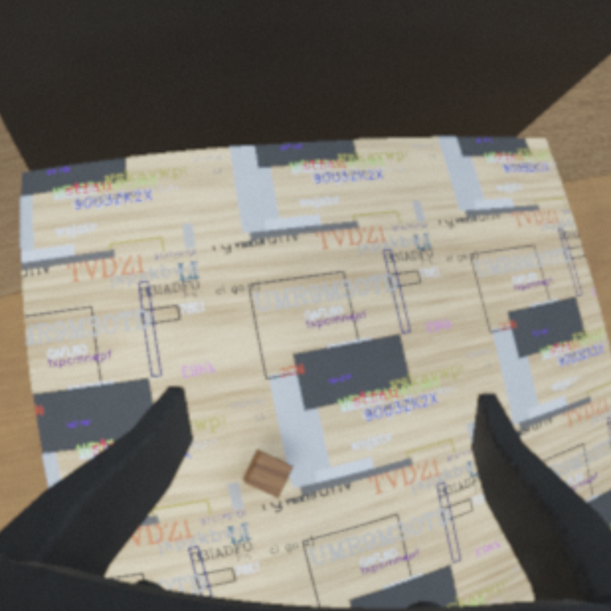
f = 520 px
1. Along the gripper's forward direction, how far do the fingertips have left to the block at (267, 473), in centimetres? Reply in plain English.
The forward distance from the fingertips along the approach axis to the block at (267, 473) is 13.6 cm.
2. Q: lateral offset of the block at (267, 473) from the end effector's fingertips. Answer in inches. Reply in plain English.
The lateral shift required before the jaws line up with the block at (267, 473) is 2.0 in to the left.
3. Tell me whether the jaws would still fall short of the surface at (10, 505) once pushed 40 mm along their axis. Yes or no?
yes
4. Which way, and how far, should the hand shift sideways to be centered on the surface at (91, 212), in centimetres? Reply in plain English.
To line the gripper up with the surface at (91, 212), it needs to move 18.5 cm to the left.
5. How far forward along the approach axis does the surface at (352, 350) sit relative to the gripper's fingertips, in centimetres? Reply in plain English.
In the pointing direction, the distance still to close between the jaws and the surface at (352, 350) is 21.8 cm.
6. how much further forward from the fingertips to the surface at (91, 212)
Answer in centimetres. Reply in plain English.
The remaining forward travel before the fingers are even with the surface at (91, 212) is 21.2 cm.
